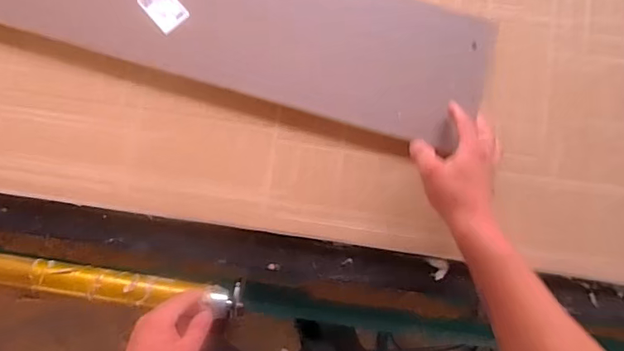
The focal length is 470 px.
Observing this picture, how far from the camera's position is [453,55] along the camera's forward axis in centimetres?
62.7

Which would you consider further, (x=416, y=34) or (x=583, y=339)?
(x=416, y=34)

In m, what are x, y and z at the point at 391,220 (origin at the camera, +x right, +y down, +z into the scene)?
(0.100, 0.056, 0.620)

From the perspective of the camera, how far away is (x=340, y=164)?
607mm

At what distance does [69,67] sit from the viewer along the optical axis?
60.2cm

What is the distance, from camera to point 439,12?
24.06 inches

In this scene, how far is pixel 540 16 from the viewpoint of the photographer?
640 mm

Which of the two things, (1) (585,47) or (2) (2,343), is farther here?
(2) (2,343)

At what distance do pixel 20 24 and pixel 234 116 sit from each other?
1.180 feet

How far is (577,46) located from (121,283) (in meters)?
0.673

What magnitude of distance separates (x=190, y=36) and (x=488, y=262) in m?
0.510

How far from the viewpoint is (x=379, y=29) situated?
2.138 feet

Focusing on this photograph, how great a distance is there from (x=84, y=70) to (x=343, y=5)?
0.360 m

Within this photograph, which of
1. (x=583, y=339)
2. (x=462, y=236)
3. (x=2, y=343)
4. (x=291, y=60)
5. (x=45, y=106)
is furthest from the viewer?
(x=2, y=343)

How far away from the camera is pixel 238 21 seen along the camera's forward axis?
0.680 metres

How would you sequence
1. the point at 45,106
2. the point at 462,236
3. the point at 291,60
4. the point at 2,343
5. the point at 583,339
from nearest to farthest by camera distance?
the point at 583,339 < the point at 462,236 < the point at 45,106 < the point at 291,60 < the point at 2,343

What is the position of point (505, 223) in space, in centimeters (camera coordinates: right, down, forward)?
(25.4, 6.1, 65.3)

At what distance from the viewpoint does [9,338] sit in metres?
1.455

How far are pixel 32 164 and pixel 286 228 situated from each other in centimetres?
34.4

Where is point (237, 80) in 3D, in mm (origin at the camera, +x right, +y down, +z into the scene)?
(-119, -149, 726)

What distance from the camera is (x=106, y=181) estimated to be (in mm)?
606

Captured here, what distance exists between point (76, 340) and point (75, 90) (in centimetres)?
119.1

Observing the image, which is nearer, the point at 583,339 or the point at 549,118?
the point at 583,339
